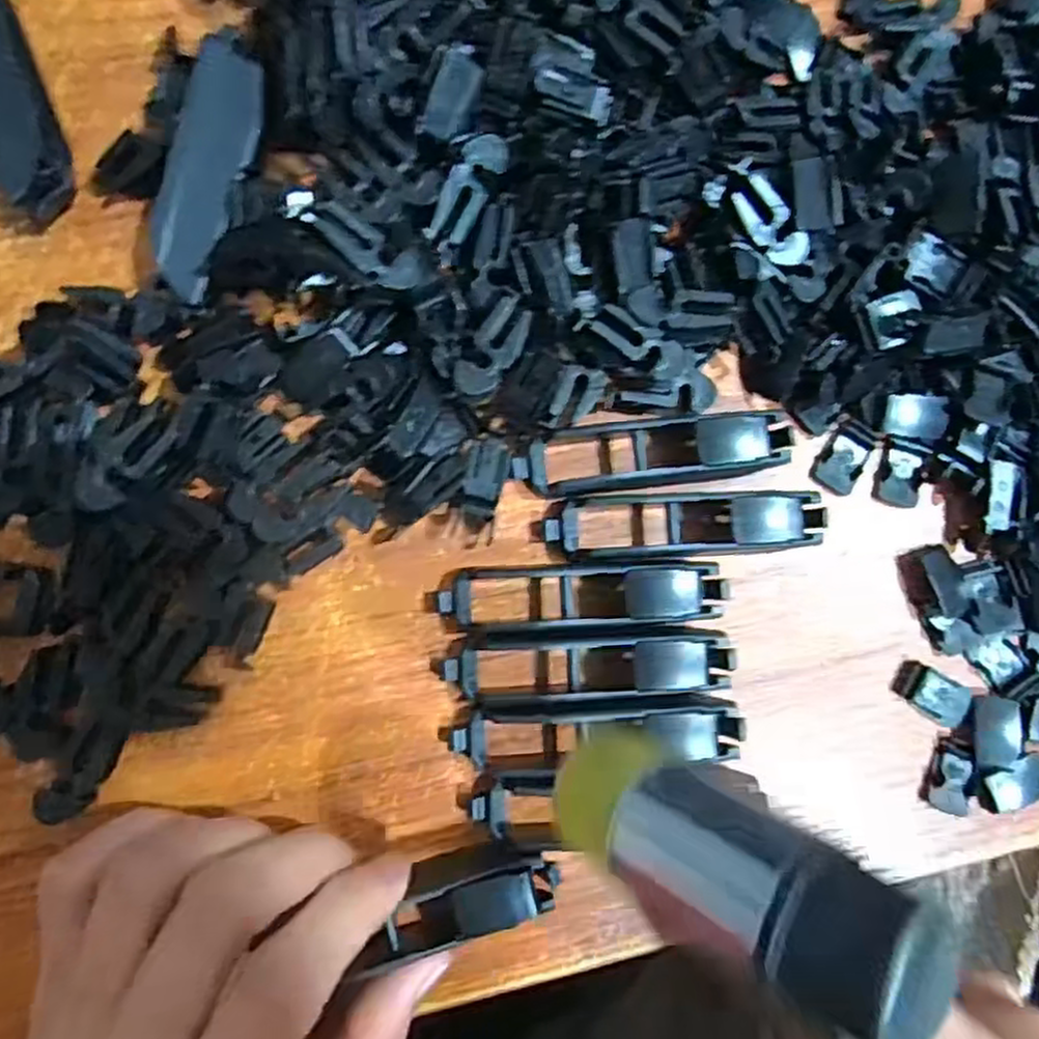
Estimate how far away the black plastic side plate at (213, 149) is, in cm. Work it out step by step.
Opposite edges: (239, 36), (168, 286)
Real size ~ 6.5 cm
Apparent size = sqrt((239 - 168)**2 + (286 - 36)**2) = 260 px
Focal length ~ 780 px
Distance from the camera = focal length * real size / apparent size = 780 * 6.5 / 260 = 19.5 cm
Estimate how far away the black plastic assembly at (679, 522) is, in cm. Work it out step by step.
Opposite edges: (532, 530), (827, 520)
Real size ~ 7.9 cm
Apparent size = sqrt((827 - 532)**2 + (530 - 520)**2) = 295 px
Distance from the camera = focal length * real size / apparent size = 780 * 7.9 / 295 = 20.9 cm
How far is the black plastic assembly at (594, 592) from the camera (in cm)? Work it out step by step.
Opposite edges: (424, 600), (728, 589)
Real size ~ 8.1 cm
Apparent size = sqrt((728 - 424)**2 + (600 - 589)**2) = 304 px
Distance from the camera = focal length * real size / apparent size = 780 * 8.1 / 304 = 20.8 cm
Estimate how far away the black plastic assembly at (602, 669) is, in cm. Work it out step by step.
Opposite edges: (431, 669), (736, 659)
Real size ~ 8.0 cm
Apparent size = sqrt((736 - 431)**2 + (669 - 659)**2) = 305 px
Distance from the camera = focal length * real size / apparent size = 780 * 8.0 / 305 = 20.5 cm
